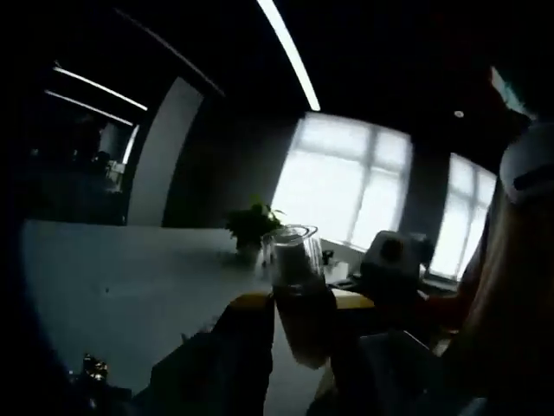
Query: the surface at (182, 206) or the surface at (137, 196) nearer to camera
Result: the surface at (137, 196)
Query: Okay, the surface at (188, 147) versus the surface at (370, 140): which one's closer to the camera?
Result: the surface at (370, 140)
Query: How far from the camera would you say the surface at (377, 217) is in metres?
Result: 2.12 meters
Query: Check: the surface at (275, 197) nearer than 1.7 meters to camera?
Result: no
